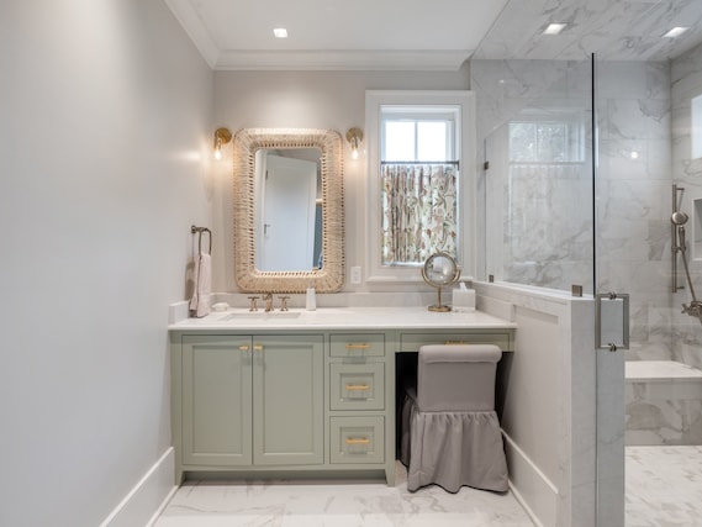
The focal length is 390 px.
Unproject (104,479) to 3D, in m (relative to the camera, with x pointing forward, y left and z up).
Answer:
(1.39, 0.90, -0.79)

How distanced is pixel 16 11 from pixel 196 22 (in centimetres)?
130

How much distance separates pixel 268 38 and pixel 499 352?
7.36 ft

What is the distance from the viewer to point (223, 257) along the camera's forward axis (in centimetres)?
260

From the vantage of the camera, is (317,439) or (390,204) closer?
(317,439)

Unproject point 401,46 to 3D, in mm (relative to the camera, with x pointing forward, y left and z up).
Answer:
(2458, -320, 1380)

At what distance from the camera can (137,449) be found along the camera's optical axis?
5.35ft

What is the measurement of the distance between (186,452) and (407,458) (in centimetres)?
118

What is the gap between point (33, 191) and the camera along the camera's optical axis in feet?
3.52

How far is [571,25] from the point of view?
1.91m

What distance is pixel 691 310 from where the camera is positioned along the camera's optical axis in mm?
1351

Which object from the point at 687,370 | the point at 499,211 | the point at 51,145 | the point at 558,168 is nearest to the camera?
the point at 51,145

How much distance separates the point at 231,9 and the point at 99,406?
203 centimetres

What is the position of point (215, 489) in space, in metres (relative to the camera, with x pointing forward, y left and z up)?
(1.99, 0.70, -1.17)

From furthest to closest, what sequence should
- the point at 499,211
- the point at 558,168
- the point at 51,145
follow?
1. the point at 499,211
2. the point at 558,168
3. the point at 51,145

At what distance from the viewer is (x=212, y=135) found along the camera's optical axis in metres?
2.57

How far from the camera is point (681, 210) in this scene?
135cm

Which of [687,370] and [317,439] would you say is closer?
[687,370]

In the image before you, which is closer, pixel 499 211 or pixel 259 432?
pixel 259 432

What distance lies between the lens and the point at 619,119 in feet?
4.94

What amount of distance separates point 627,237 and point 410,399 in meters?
1.31

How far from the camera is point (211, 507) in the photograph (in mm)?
1838

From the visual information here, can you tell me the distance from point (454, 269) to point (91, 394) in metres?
2.04
